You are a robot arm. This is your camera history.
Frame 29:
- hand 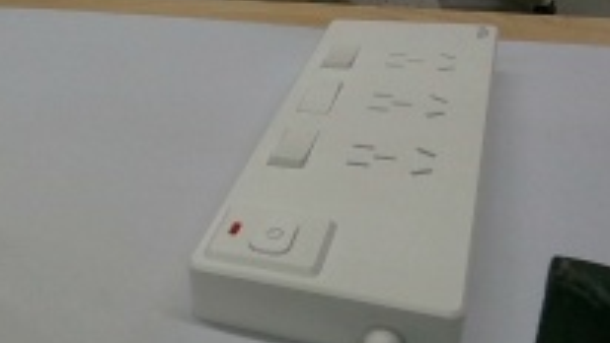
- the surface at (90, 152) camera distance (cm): 31.1
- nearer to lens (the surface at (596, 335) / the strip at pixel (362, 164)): surface at (596, 335)
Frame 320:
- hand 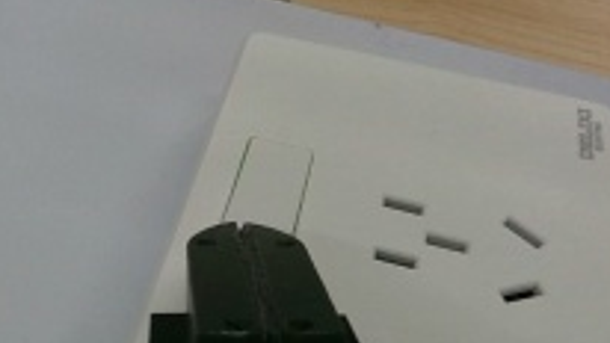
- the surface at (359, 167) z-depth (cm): 13.8
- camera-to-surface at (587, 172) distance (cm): 14.7
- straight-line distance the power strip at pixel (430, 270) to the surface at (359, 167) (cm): 2.6
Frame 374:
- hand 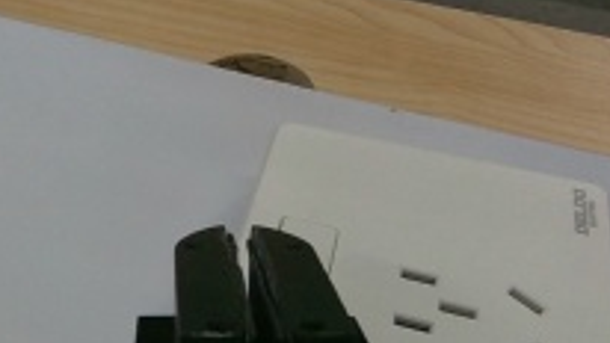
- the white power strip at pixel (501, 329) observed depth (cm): 14.5
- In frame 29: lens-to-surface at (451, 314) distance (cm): 19.2
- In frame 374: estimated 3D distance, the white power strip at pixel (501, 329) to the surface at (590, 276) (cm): 2.8
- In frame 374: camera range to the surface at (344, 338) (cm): 7.5
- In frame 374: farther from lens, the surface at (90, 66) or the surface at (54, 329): surface at (90, 66)
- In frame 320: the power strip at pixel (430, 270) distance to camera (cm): 12.6
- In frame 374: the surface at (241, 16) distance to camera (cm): 29.4
